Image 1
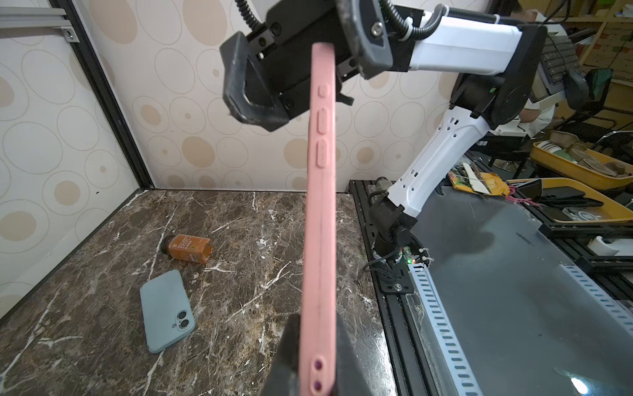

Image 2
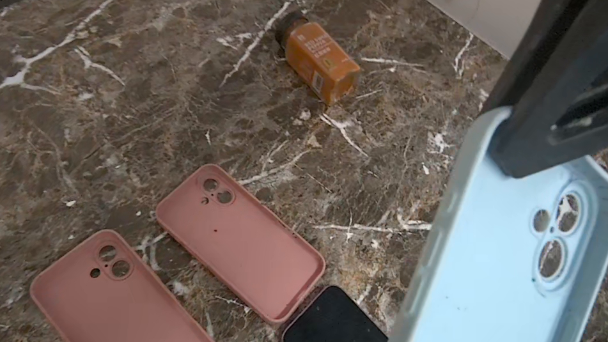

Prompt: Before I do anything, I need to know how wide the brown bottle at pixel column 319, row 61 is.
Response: Approx. 2.1 inches

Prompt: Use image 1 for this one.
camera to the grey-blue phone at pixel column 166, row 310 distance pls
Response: Approx. 16.5 inches

